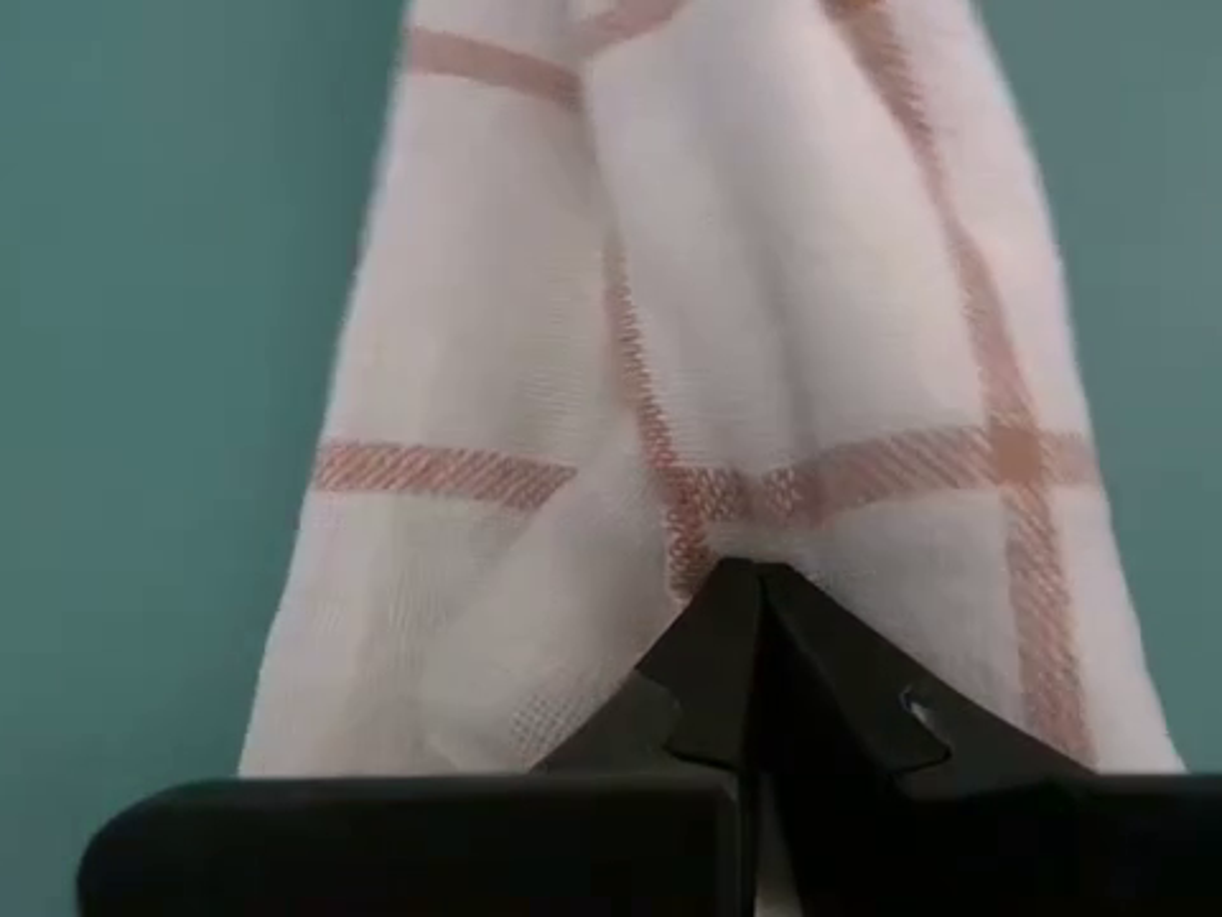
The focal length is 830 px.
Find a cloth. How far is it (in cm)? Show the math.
Pixel: (709, 352)
Opposite edges: (335, 387), (1081, 384)
Size in pixels = sqrt((1081 - 335)^2 + (387 - 384)^2) = 746 px
True size: about 9.2 cm
Depth = focal length * true size / size in pixels = 830 * 9.2 / 746 = 10.2 cm
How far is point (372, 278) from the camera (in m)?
0.106
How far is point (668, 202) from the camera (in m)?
0.106
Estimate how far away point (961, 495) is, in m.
0.092
